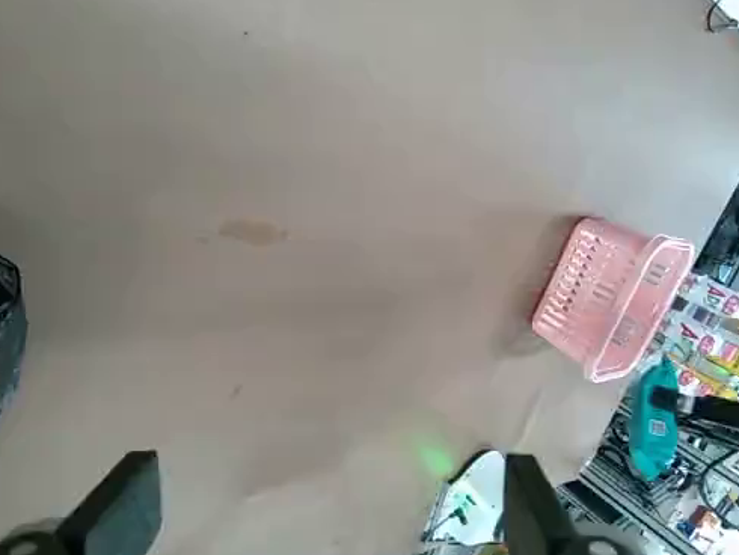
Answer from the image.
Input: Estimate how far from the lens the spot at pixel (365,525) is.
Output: 103.6 cm.
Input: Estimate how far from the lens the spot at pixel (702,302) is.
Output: 139.0 cm.
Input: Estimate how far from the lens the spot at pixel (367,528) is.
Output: 104.6 cm.
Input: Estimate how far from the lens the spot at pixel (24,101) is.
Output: 41.8 cm.
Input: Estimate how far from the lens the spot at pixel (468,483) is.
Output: 118.5 cm.
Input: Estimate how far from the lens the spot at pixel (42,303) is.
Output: 49.4 cm.
